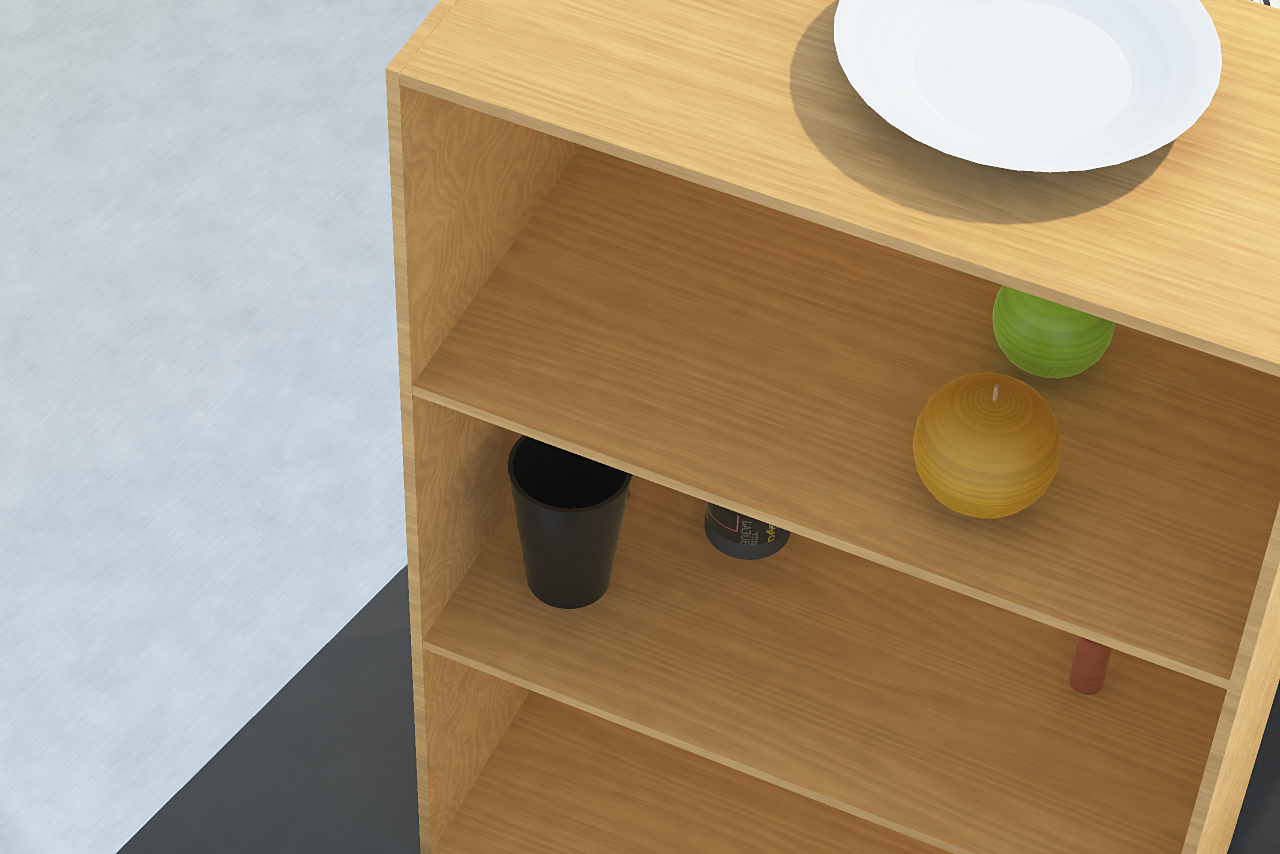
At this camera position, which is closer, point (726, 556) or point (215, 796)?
point (726, 556)

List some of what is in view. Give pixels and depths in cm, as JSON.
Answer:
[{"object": "cup", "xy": [562, 536], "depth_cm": 183.1}]

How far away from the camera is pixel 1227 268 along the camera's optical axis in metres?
1.455

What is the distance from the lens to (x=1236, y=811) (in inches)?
78.56

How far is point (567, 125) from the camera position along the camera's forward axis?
59.50 inches

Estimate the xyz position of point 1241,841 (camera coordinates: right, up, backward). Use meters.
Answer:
(0.414, -0.285, -2.080)

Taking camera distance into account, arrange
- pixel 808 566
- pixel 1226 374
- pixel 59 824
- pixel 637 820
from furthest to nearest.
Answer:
pixel 59 824 > pixel 637 820 > pixel 808 566 > pixel 1226 374

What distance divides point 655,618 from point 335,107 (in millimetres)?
2002

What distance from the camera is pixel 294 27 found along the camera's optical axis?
388.7cm

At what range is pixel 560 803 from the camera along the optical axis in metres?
2.076

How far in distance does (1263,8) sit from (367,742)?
861 mm

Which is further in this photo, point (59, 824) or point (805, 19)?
point (59, 824)

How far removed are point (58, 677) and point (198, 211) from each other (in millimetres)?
714

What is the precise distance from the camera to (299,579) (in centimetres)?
326.9

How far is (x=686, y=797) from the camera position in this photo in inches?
81.99

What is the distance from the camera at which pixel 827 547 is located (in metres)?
1.935

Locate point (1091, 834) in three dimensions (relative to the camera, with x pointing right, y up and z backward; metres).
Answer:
(0.267, -0.241, -1.791)

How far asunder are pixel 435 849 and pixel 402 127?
0.656m
